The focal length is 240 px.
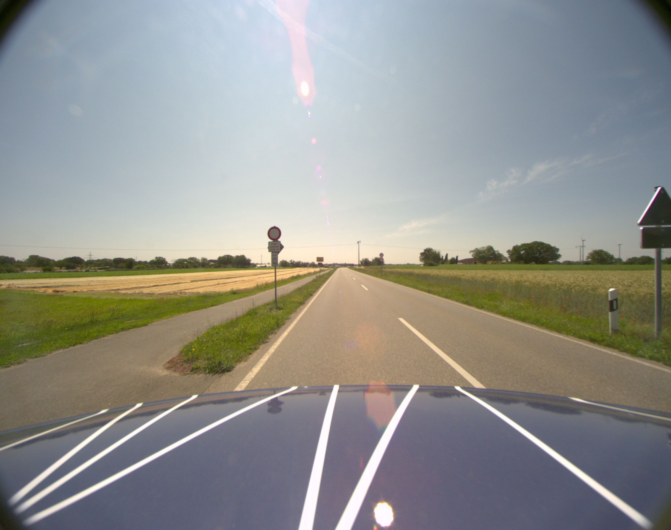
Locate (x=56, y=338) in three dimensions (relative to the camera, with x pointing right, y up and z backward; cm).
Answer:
(-799, -200, -670)

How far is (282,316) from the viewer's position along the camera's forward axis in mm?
7624

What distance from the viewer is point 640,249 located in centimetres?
454

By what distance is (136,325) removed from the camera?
8.03m

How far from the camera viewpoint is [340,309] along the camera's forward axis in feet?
29.3

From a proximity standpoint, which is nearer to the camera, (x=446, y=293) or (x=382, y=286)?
(x=446, y=293)

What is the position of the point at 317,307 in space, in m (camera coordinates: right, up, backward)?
(-0.80, -1.61, -9.60)

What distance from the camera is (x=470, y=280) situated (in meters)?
13.8

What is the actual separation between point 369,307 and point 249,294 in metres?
11.2

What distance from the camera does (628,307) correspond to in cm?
635

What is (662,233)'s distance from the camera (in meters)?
4.53

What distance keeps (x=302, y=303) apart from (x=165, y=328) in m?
4.68

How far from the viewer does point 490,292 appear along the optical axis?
11.5 meters

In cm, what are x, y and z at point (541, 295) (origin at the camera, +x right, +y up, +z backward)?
(791, -109, -909)

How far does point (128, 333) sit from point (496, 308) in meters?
12.1

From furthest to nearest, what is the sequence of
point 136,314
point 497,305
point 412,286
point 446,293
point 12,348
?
point 412,286 → point 446,293 → point 136,314 → point 497,305 → point 12,348

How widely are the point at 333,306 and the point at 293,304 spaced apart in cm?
165

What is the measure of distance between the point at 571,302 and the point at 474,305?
2790mm

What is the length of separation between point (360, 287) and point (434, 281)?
22.5ft

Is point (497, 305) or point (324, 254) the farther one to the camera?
point (324, 254)

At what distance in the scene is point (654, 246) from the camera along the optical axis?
4565mm

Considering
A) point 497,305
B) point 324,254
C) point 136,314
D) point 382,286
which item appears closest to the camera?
point 497,305

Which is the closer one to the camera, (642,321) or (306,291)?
(642,321)
